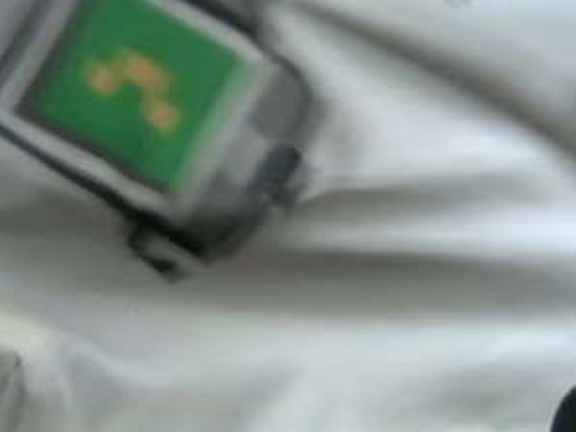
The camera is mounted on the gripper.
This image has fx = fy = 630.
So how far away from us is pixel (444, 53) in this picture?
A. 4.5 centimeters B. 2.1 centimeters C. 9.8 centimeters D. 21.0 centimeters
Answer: D
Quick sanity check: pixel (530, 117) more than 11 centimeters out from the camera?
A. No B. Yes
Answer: B
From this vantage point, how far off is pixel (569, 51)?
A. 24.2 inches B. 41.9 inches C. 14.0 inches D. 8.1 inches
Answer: D
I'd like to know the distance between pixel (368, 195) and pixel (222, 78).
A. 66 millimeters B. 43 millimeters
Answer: A
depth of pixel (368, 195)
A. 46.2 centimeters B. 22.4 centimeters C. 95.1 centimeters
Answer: B
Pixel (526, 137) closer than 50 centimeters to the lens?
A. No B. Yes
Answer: B
